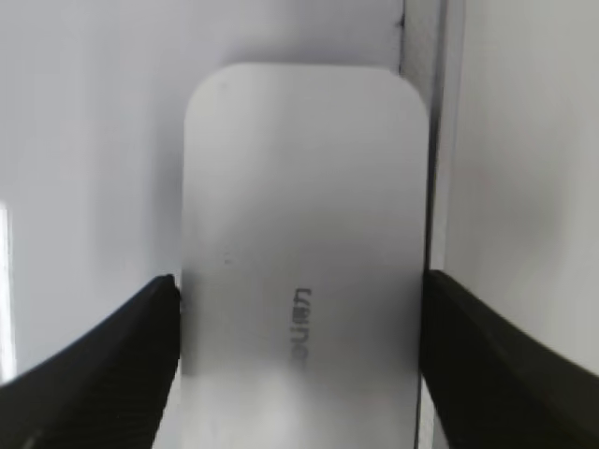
left-right and up-down from the gripper's centerline to the eraser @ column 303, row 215: right by 0.2 centimeters and up by 2.7 centimeters
